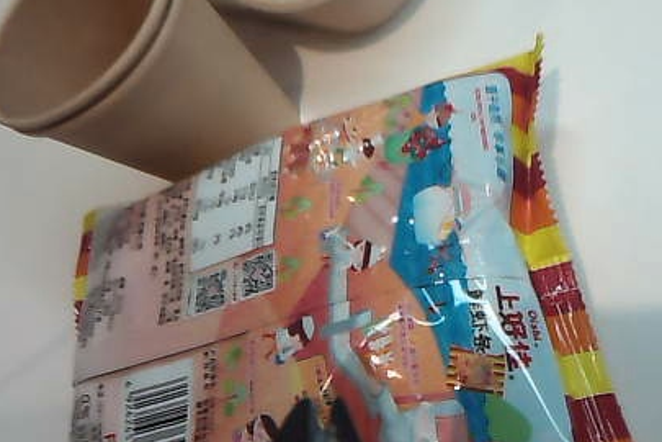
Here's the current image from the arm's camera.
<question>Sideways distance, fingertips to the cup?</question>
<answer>left: 62 mm</answer>
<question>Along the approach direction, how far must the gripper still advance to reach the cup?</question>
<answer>149 mm</answer>
